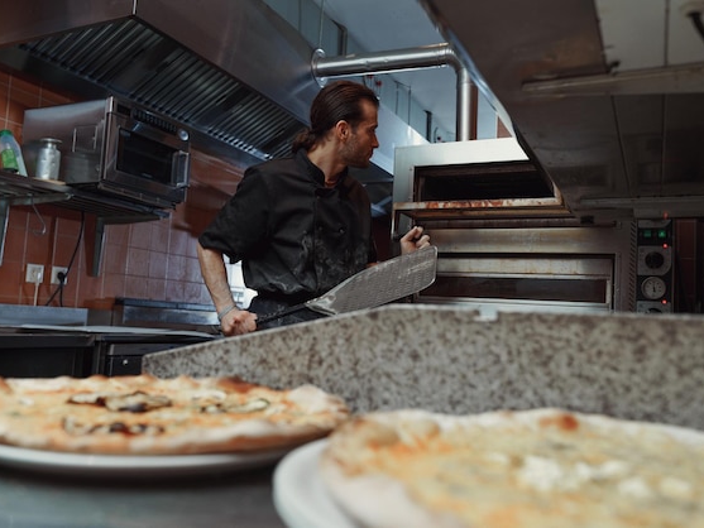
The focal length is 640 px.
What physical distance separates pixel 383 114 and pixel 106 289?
2322mm

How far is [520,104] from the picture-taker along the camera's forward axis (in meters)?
1.46

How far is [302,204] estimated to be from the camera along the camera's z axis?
8.08ft

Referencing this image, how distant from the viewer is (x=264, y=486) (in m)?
0.61

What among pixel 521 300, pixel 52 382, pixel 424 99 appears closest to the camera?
pixel 52 382

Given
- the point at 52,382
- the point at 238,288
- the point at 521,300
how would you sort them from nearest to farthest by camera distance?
1. the point at 52,382
2. the point at 521,300
3. the point at 238,288

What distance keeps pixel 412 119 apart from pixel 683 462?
6739mm

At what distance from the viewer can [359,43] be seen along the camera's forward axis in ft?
18.8

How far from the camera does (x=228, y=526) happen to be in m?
0.50

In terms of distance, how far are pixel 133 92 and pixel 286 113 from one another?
0.92 meters

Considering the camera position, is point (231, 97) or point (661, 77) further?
point (231, 97)

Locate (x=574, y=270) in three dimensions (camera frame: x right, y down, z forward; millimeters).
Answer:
(995, 31, 2868)

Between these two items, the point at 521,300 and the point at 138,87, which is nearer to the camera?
the point at 521,300

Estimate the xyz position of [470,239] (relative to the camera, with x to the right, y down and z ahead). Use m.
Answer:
(0.57, -0.12, 3.05)

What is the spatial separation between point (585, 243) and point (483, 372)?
7.33 feet

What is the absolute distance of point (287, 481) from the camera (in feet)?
1.57

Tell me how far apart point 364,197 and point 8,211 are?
1.79 m

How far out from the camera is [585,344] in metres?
0.74

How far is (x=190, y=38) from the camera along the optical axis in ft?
10.1

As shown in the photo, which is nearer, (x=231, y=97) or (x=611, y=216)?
(x=611, y=216)

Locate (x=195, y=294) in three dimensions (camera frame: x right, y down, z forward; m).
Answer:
(-1.09, 0.21, 4.44)

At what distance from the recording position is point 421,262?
202 cm

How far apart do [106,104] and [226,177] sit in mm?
1643
